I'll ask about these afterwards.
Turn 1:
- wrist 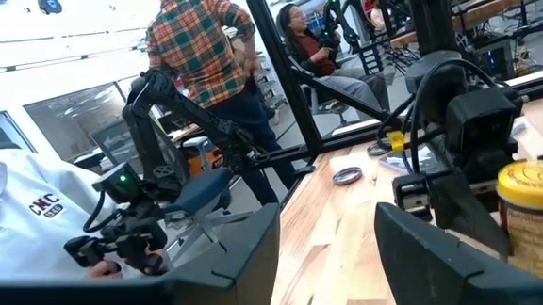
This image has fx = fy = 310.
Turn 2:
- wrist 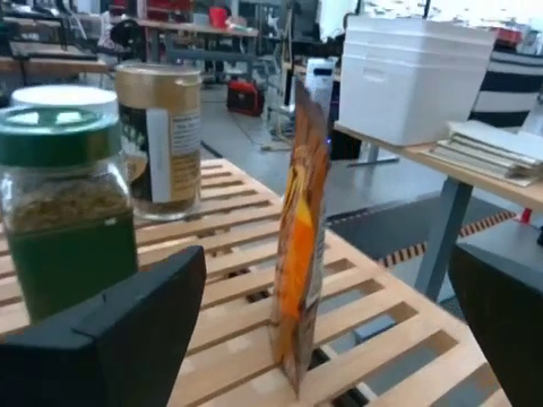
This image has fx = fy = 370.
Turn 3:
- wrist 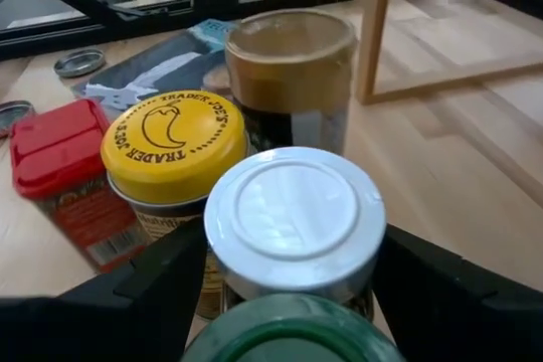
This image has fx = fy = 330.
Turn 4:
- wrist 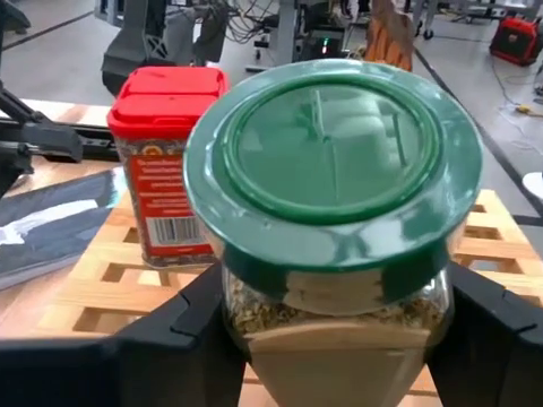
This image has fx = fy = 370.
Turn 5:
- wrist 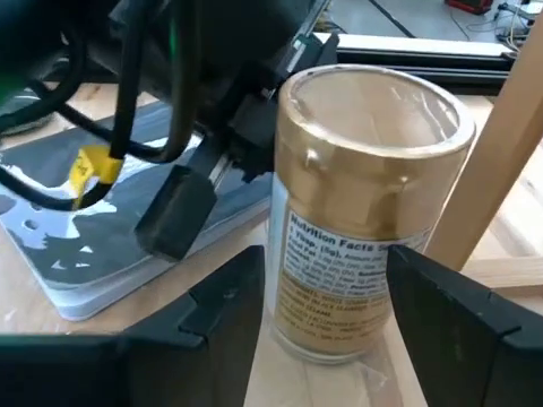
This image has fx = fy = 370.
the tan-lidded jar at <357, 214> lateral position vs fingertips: right 0.8 cm
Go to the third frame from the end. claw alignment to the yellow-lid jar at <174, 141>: left 3.9 cm, then up 2.8 cm
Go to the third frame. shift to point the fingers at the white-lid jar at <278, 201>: left 0.5 cm, then up 2.2 cm
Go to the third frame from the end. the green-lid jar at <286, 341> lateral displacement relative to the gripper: left 0.5 cm
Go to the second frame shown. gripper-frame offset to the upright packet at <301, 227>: left 0.8 cm, then up 0.1 cm, then forward 2.5 cm
